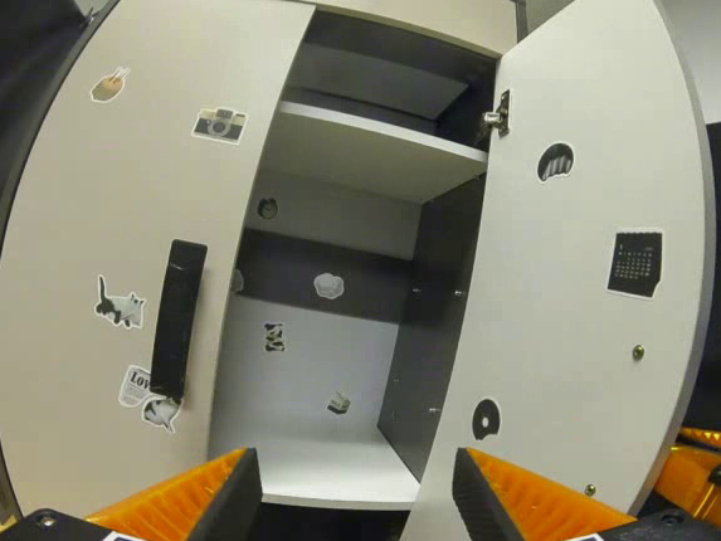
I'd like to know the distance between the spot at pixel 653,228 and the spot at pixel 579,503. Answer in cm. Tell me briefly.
Looks like 16.5cm.

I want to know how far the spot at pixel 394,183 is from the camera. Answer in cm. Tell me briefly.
The camera is 57.8cm from the spot at pixel 394,183.

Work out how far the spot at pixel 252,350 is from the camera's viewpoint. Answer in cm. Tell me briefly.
64.7cm, roughly.

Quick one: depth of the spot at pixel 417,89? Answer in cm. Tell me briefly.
It's 55.8cm away.

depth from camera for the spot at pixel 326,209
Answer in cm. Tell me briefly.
66.9cm from the camera.

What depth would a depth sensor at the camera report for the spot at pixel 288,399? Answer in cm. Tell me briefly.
Looks like 65.5cm.

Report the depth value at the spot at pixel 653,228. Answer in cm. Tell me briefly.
17.5cm from the camera.

